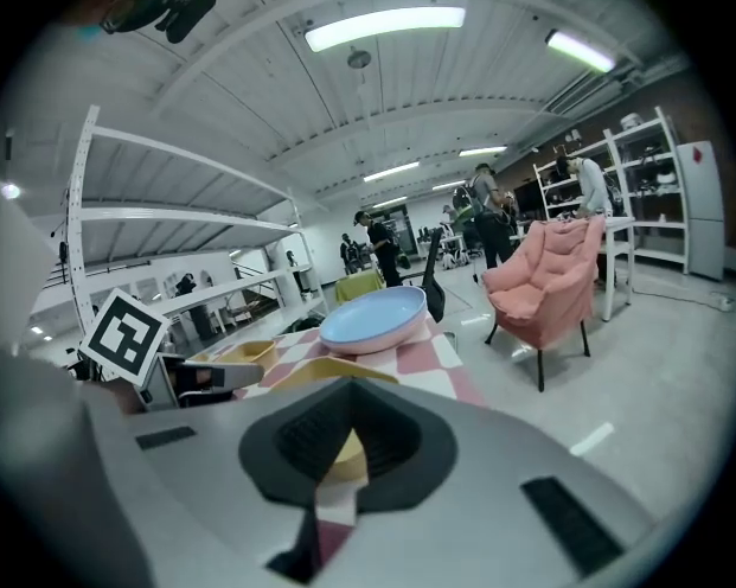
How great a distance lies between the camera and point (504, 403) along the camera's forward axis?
0.798 meters

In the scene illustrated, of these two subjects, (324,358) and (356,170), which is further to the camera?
(356,170)

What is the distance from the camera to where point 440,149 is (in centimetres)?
337.3

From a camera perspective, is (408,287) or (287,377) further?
(408,287)

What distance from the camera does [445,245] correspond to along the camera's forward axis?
4666mm

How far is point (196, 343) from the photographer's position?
2849 millimetres

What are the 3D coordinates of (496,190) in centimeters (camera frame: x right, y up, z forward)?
(128.5, 101.8, 142.9)

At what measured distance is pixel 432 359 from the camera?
0.254m

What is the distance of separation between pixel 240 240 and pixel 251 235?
0.139 m

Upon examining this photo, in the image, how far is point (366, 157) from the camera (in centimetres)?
312.5

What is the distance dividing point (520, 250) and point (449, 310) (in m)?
1.145

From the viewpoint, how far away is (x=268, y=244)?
2.028 metres

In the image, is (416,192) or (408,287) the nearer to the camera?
(408,287)

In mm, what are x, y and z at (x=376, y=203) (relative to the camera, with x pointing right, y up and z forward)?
(277, 2801, 5164)

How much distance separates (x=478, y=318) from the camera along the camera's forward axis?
1.736 m

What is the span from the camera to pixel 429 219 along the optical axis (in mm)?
5123

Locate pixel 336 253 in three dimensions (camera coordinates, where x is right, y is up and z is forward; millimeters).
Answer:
(-994, 1277, 5418)

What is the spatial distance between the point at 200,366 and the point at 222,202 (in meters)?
1.903

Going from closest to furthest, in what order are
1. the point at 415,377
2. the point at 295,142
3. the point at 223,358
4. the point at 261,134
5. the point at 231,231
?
the point at 415,377 < the point at 223,358 < the point at 231,231 < the point at 261,134 < the point at 295,142

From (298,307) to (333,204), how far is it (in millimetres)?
4325

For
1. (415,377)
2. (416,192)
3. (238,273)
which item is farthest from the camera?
(416,192)

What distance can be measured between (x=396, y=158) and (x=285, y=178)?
2494 mm

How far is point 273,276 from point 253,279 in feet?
0.768
